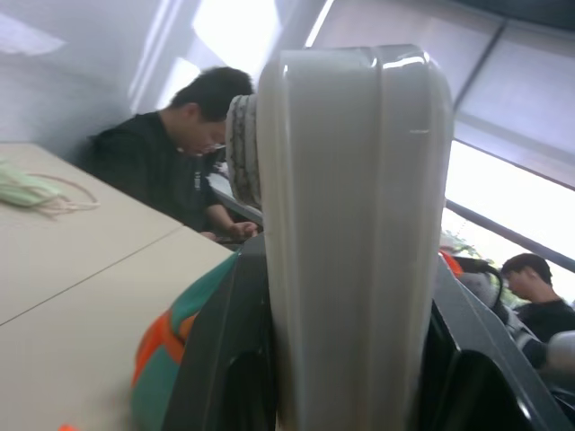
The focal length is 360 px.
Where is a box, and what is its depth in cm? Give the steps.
Location: (359, 225)
Edge pixels: (265, 237), (438, 237)
Span in pixels = 438 − 265 = 173 px
True span ≈ 2.8 cm
Depth = focal length × true span / span in pixels = 360 × 2.8 / 173 = 5.8 cm
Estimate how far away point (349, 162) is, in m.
0.06
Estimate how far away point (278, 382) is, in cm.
6.3
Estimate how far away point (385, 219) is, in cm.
5.6
